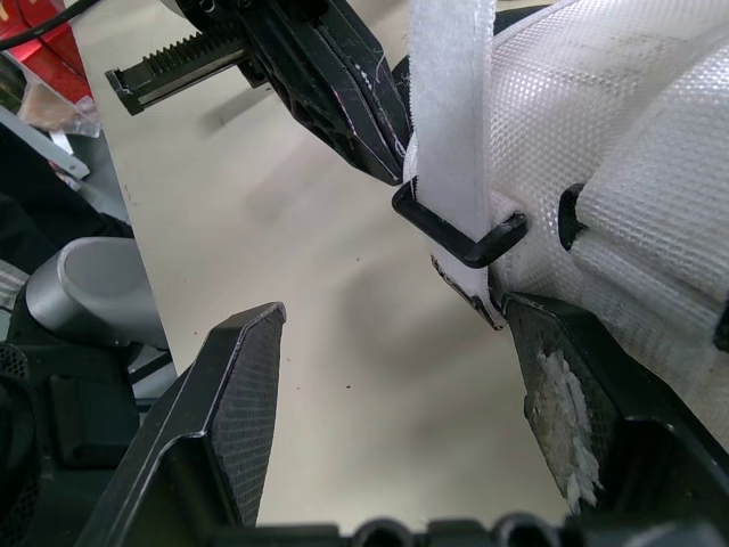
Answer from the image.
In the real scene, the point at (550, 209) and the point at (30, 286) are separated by 14 inches, point to point.
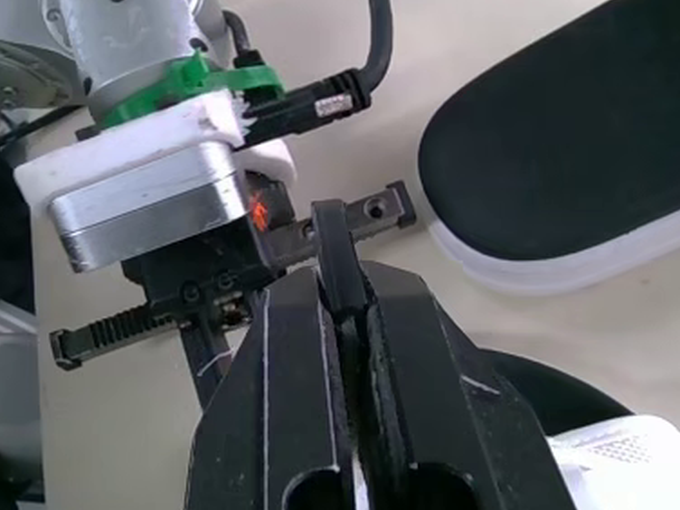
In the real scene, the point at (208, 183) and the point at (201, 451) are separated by 4 inches, point to point.
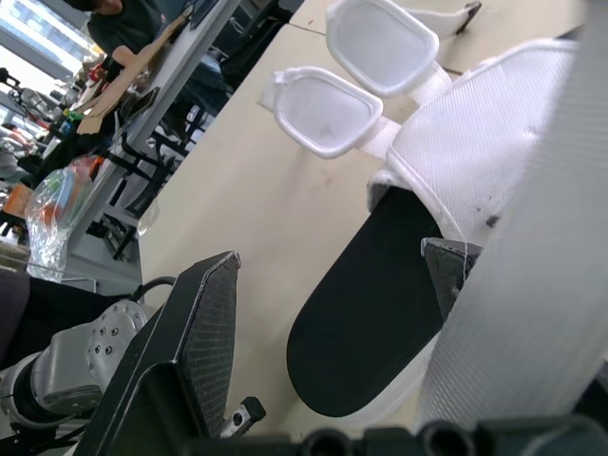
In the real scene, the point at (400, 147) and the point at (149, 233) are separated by 20 inches, point to point.
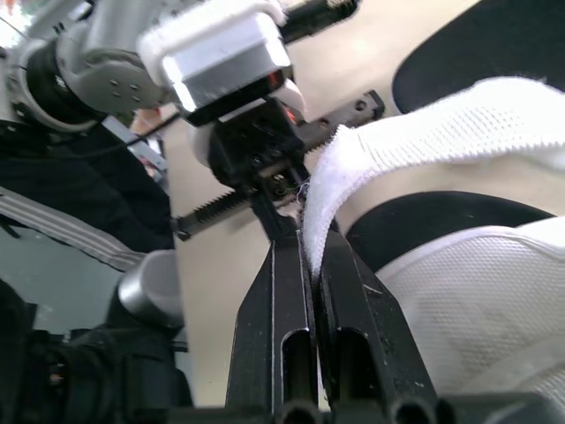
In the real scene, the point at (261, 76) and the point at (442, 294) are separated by 4 inches, point to point.
